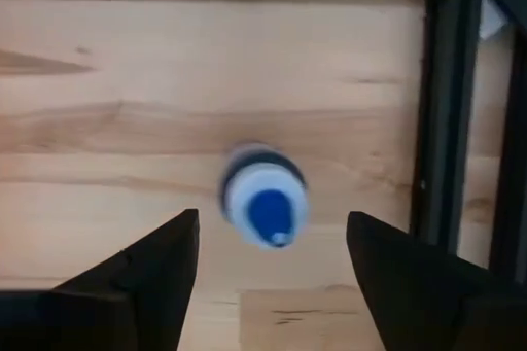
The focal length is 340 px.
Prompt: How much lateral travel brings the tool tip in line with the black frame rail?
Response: 104 millimetres right

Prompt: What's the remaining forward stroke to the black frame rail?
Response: Approx. 89 millimetres

